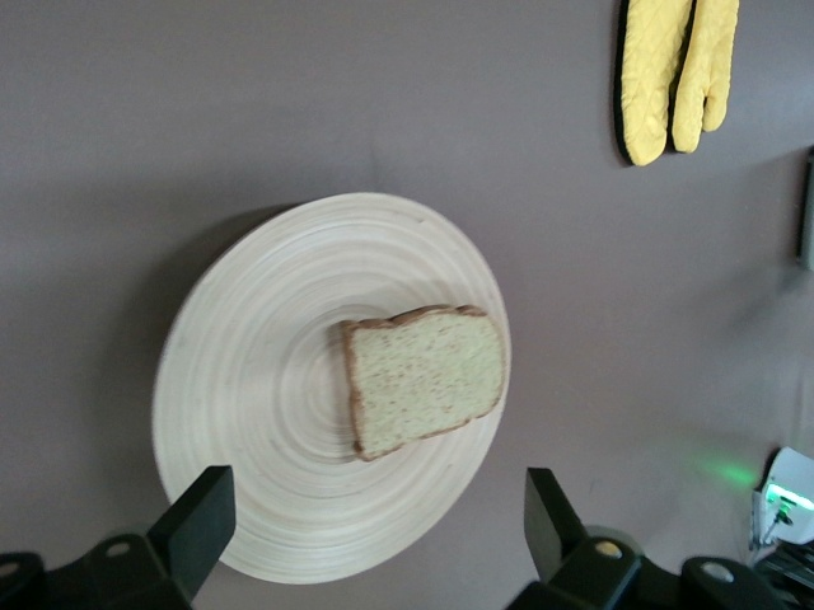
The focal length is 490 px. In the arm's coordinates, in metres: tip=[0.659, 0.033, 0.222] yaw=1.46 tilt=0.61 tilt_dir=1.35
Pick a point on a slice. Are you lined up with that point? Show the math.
Slice: at (427, 365)
Going straight down, the gripper lands at: (225, 372)
Error right in the image ≈ 0.158 m
Error up in the image ≈ -0.020 m
Image right, in the arm's axes = (cos(yaw), sin(yaw)) = (cos(1.46), sin(1.46)) = (0.111, 0.994)
Image up, in the arm's axes = (-sin(yaw), cos(yaw)) = (-0.994, 0.111)
Move = error right × image right + error up × image up = 0.158 × (0.111, 0.994) + (-0.020) × (-0.994, 0.111) = (0.037, 0.155) m
Goal = tip + move = (0.659, 0.033) + (0.037, 0.155) = (0.696, 0.188) m
Length of the move = √(0.037² + 0.155²) = 0.159 m
Lined up (within 0.02 m)? 0.159 ≥ 0.02, so no
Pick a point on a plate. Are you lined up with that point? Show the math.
Plate: at (249, 397)
Going straight down, the gripper lands at: (225, 372)
Error right in the image ≈ 0.017 m
Error up in the image ≈ -0.022 m
Image right, in the arm's axes = (cos(yaw), sin(yaw)) = (cos(1.46), sin(1.46)) = (0.111, 0.994)
Image up, in the arm's axes = (-sin(yaw), cos(yaw)) = (-0.994, 0.111)
Move = error right × image right + error up × image up = 0.017 × (0.111, 0.994) + (-0.022) × (-0.994, 0.111) = (0.024, 0.014) m
Goal = tip + move = (0.659, 0.033) + (0.024, 0.014) = (0.683, 0.047) m
Length of the move = √(0.024² + 0.014²) = 0.028 m
Lined up (within 0.02 m)? 0.028 ≥ 0.02, so no
